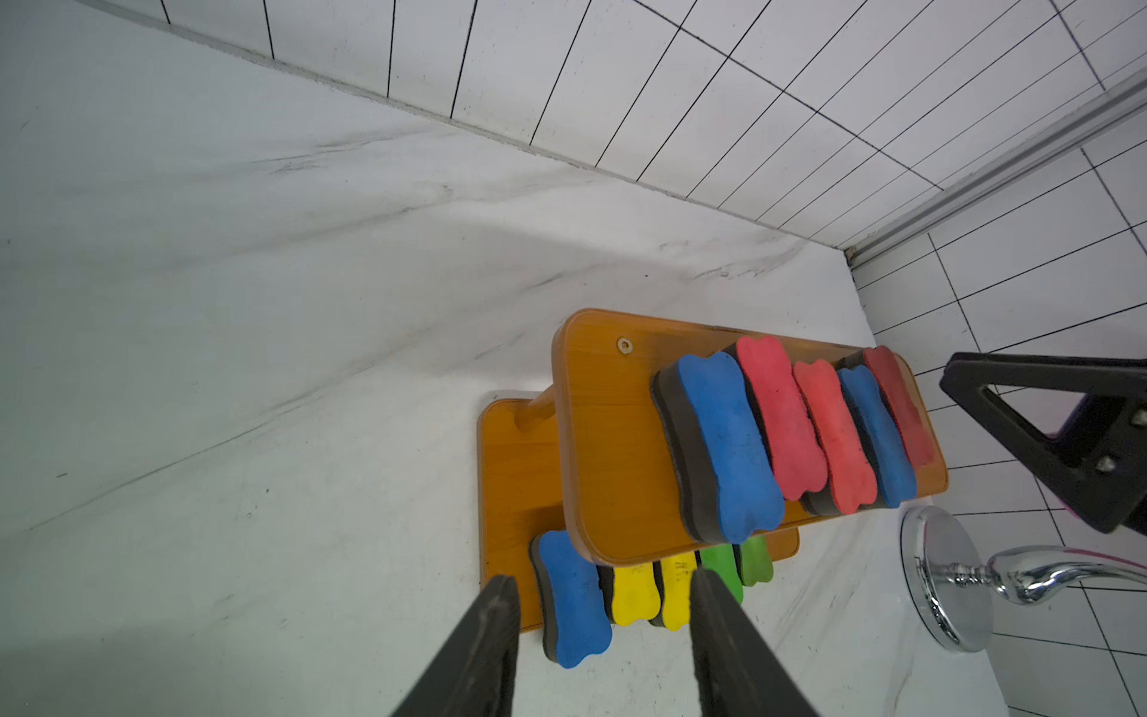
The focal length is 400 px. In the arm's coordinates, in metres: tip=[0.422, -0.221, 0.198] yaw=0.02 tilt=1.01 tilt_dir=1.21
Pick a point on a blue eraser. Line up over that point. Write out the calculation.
Blue eraser: at (858, 382)
Spot straight below the gripper: (437, 571)
Offset right in the image ≈ 0.178 m
Offset up in the image ≈ 0.089 m
Image right, in the arm's axes = (cos(yaw), sin(yaw)) = (cos(0.02), sin(0.02)) = (1.000, 0.020)
Image up, in the arm's axes = (-sin(yaw), cos(yaw)) = (-0.020, 1.000)
Move = offset right × image right + offset up × image up = 0.178 × (1.000, 0.020) + 0.089 × (-0.020, 1.000) = (0.176, 0.093) m
New position = tip + move = (0.422, -0.221) + (0.176, 0.093) = (0.598, -0.128) m
Distance to move = √(0.176² + 0.093²) = 0.199 m
Already lined up (within 0.02 m)? 0.199 ≥ 0.02, so no
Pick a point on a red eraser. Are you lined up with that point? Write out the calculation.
Red eraser: at (850, 471)
Spot straight below the gripper: (437, 571)
Offset right in the image ≈ 0.154 m
Offset up in the image ≈ 0.042 m
Image right, in the arm's axes = (cos(yaw), sin(yaw)) = (cos(0.02), sin(0.02)) = (1.000, 0.020)
Image up, in the arm's axes = (-sin(yaw), cos(yaw)) = (-0.020, 1.000)
Move = offset right × image right + offset up × image up = 0.154 × (1.000, 0.020) + 0.042 × (-0.020, 1.000) = (0.153, 0.045) m
New position = tip + move = (0.422, -0.221) + (0.153, 0.045) = (0.575, -0.176) m
Distance to move = √(0.153² + 0.045²) = 0.159 m
Lined up (within 0.02 m)? 0.159 ≥ 0.02, so no
